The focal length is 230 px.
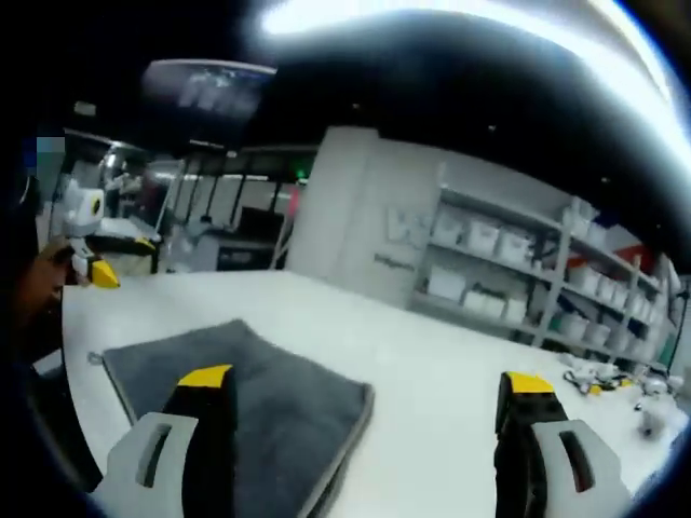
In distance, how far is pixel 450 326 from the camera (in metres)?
1.015

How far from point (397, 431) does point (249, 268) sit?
260.7cm

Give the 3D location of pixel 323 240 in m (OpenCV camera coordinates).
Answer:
(-0.446, -0.363, 2.844)

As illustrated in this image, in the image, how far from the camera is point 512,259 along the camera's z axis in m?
1.829

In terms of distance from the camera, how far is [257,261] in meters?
2.586

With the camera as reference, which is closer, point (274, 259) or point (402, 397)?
point (402, 397)

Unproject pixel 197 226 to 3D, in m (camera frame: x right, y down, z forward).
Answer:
(-1.751, -0.466, 2.004)

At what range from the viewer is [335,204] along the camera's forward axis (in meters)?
2.802

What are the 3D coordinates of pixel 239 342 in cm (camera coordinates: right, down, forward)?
(-23.3, 14.3, 38.7)

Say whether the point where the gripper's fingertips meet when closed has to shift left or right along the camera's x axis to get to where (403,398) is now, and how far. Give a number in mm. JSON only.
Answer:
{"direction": "right", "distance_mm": 71}

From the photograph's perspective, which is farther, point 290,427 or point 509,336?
point 509,336

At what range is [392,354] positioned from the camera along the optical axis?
569 millimetres

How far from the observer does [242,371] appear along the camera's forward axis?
1.009ft

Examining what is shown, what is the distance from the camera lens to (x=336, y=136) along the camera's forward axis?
9.107 feet

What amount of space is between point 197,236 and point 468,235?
2.776m

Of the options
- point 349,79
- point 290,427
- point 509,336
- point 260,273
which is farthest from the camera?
point 509,336

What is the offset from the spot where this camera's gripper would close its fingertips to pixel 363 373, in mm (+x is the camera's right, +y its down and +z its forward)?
(-2, 160, 310)

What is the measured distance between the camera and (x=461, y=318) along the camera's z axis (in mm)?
2483

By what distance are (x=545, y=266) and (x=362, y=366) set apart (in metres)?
2.889

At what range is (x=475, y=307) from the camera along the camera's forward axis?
217.5 cm

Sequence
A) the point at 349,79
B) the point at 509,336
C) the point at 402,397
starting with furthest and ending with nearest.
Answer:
the point at 509,336 > the point at 349,79 > the point at 402,397

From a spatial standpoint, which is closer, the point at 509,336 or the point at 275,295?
the point at 275,295

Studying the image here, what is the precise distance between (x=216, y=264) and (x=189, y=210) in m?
3.726

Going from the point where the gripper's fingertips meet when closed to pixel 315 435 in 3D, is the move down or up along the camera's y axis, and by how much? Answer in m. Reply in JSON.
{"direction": "down", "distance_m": 0.144}

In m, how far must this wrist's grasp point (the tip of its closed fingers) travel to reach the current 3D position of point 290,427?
0.183

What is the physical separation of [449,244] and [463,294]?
65.0 centimetres

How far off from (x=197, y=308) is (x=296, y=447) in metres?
0.449
